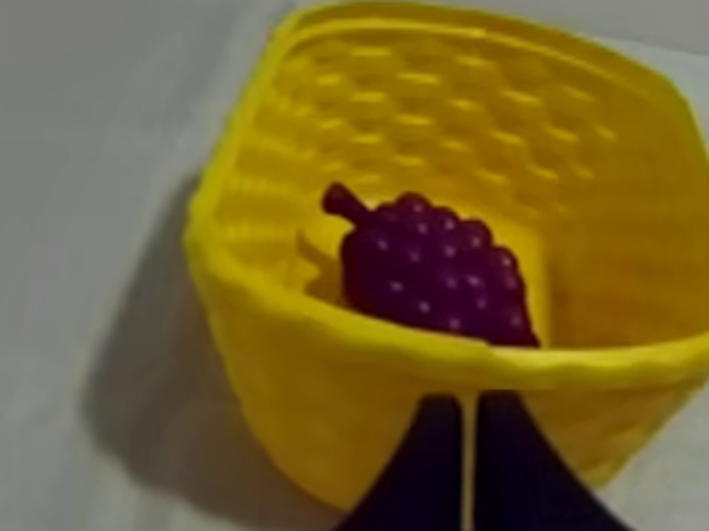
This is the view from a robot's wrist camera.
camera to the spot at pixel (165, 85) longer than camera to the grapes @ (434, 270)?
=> Yes.
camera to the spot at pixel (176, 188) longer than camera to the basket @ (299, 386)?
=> Yes.
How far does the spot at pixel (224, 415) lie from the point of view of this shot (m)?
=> 0.356m.
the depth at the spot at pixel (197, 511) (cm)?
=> 32.0cm.
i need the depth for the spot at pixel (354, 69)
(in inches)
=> 16.8in.
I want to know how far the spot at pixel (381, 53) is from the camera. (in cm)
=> 42.5cm.
